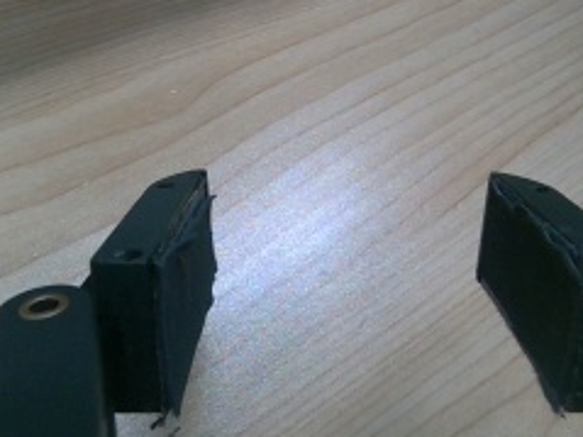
Prompt: I need to know: is the point at [342, 184] nearer the camera than the point at [67, 308] is?
Response: no

Prompt: Q: distance between the tabletop @ [347, 84] and the point at [257, 137]? If something is missing from the image, reply "skip".
Response: 0.040m

